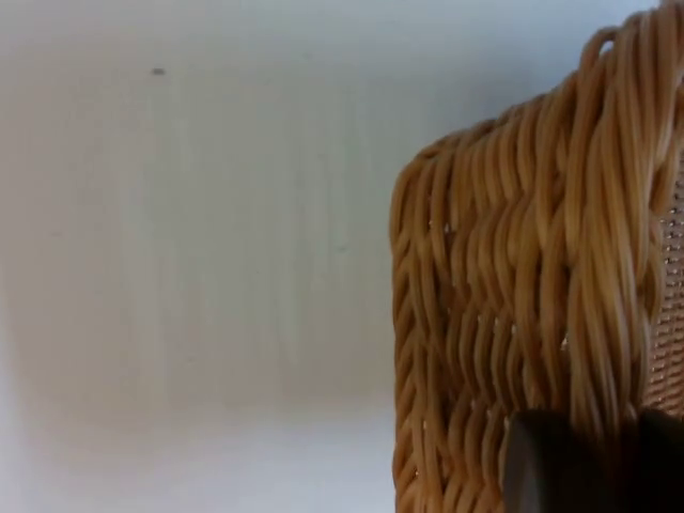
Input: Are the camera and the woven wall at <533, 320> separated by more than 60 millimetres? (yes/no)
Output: Yes
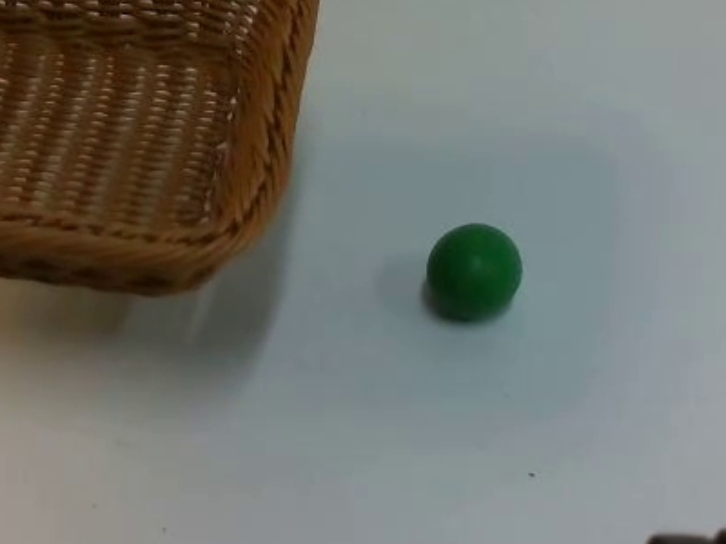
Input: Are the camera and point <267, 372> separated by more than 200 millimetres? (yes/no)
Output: Yes
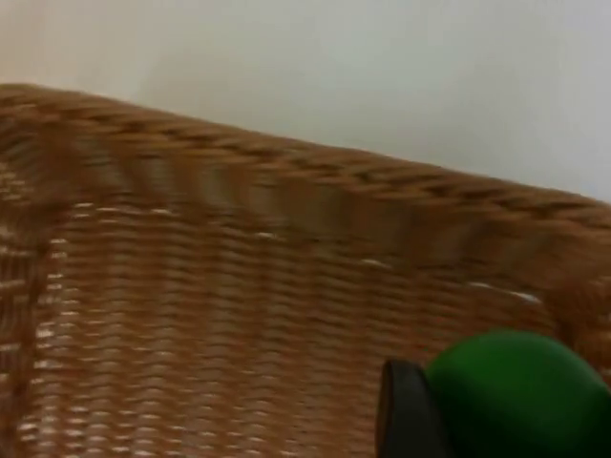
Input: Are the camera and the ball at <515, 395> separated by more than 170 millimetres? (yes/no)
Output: No
